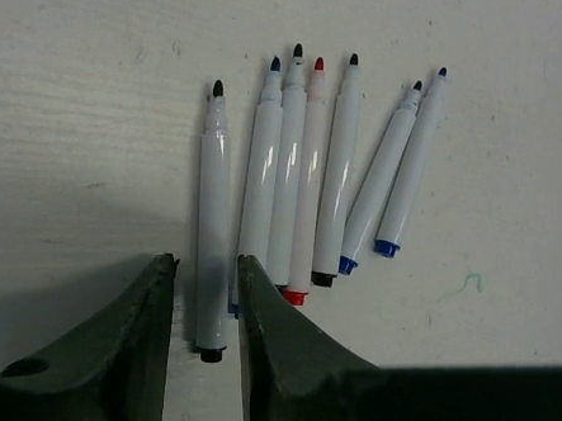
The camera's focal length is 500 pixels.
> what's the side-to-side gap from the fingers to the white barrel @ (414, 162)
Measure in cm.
Right by 8.1 cm.
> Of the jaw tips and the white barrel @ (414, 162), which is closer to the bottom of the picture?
The jaw tips.
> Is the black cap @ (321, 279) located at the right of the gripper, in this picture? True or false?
True.
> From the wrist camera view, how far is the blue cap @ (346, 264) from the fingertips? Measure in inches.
Approximately 2.4 in.
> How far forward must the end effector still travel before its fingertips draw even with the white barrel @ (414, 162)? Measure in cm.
Approximately 6.1 cm.
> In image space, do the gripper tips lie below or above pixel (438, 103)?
Below.
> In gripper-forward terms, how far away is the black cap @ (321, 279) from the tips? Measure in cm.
Approximately 1.3 cm.
